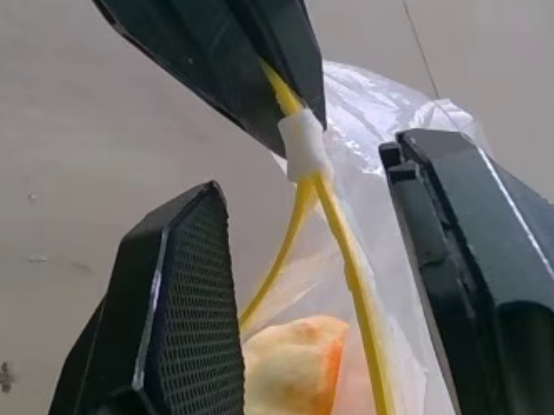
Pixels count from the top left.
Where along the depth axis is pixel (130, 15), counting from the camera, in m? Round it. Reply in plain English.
From the viewpoint of this photo, pixel (130, 15) is 0.11 m away.
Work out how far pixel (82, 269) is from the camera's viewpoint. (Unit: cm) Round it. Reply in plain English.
The camera is separated from pixel (82, 269) by 20 cm.
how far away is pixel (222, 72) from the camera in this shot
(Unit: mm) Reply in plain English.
The estimated depth of pixel (222, 72) from the camera is 118 mm.
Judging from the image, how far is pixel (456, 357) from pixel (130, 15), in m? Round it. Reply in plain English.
The actual distance between pixel (456, 357) and pixel (130, 15) is close to 0.08 m.
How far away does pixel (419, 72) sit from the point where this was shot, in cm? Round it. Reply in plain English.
From the lens, pixel (419, 72) is about 35 cm away.
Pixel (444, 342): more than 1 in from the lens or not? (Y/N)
Y
